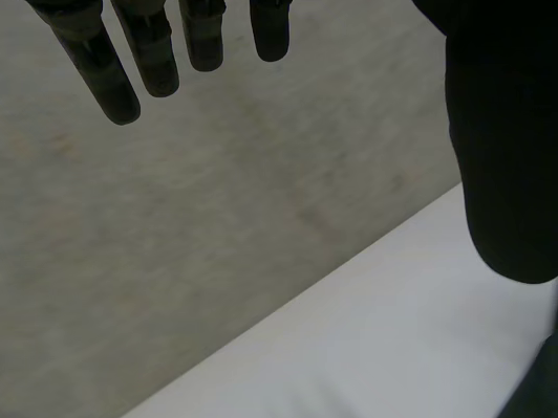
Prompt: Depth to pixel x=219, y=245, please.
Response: 68.9 centimetres

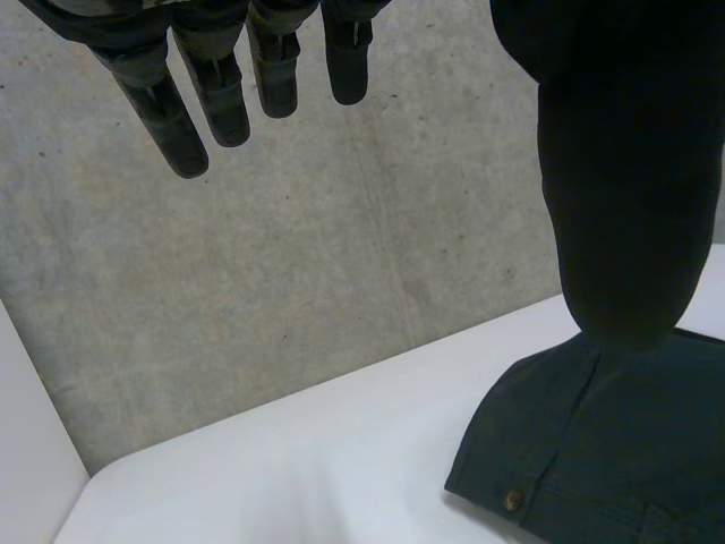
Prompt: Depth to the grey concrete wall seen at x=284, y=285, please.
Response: 72.9 centimetres

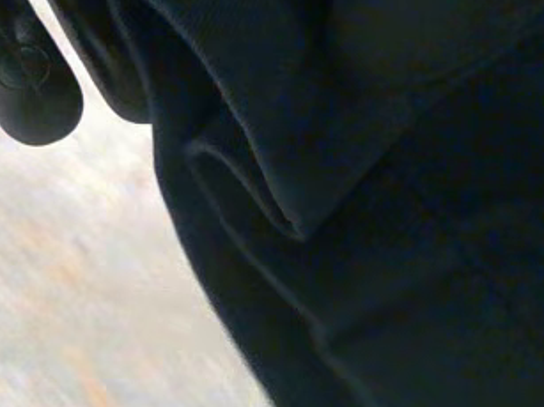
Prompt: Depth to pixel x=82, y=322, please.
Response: 66.3 centimetres

